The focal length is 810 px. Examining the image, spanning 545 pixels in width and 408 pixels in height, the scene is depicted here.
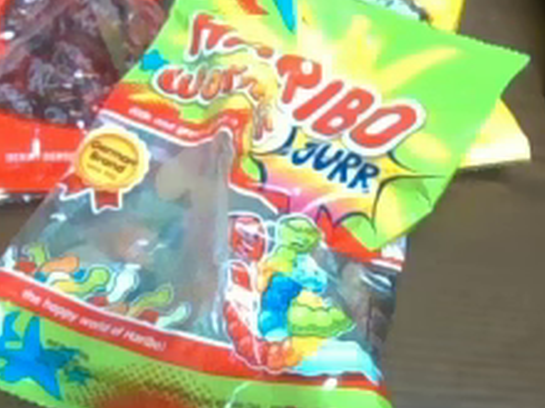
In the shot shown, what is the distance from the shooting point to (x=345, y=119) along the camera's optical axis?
0.276 meters

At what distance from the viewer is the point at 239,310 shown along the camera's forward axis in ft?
0.757

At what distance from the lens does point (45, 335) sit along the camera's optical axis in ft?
0.775

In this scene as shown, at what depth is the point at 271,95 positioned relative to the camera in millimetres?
280

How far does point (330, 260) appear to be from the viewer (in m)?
0.259

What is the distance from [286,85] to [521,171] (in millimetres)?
113

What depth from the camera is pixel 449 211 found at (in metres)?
0.314

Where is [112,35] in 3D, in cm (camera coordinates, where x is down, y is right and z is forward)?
(-6.5, -6.2, 31.7)

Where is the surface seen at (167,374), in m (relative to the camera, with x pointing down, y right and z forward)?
(0.048, -0.030, 0.225)

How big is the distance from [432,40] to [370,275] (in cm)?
8.1

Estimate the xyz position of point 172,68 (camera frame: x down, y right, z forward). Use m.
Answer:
(-0.049, -0.036, 0.298)

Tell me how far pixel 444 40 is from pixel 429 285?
0.085 meters

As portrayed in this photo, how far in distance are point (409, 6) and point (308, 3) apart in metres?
0.067

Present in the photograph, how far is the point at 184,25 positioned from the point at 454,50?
0.343 feet

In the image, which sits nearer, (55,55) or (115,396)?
(115,396)

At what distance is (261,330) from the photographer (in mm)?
228

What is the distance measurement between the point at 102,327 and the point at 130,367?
0.015 m

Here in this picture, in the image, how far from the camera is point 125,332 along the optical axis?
23.2 cm

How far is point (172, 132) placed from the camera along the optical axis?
0.909ft
